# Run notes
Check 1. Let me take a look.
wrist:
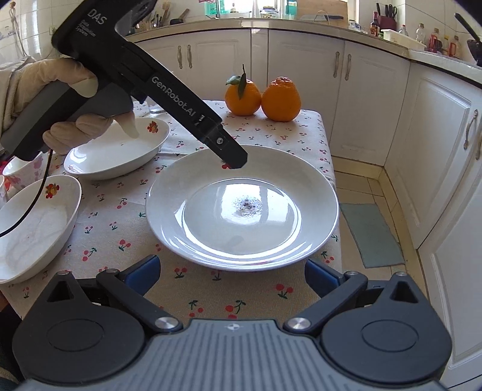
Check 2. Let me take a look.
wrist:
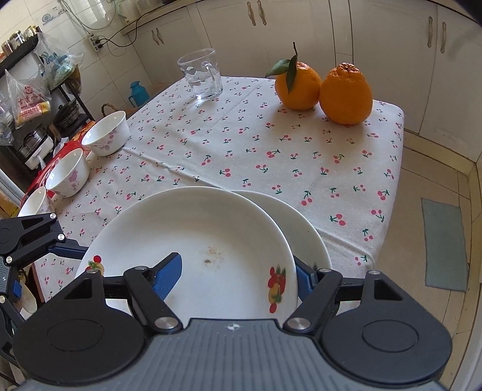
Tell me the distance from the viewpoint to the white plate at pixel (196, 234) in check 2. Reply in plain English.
Around 171 mm.
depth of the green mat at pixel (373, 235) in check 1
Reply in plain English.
About 889 mm.
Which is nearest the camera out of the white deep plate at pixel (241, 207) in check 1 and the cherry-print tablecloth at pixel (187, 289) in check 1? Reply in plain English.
That's the cherry-print tablecloth.
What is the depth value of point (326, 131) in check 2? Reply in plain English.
Looks like 295 mm.
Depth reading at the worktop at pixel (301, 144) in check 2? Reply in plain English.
Roughly 290 mm.
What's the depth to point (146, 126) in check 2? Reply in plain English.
Roughly 435 mm from the viewpoint.
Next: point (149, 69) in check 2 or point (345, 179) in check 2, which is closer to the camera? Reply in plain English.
The closer one is point (345, 179) in check 2.
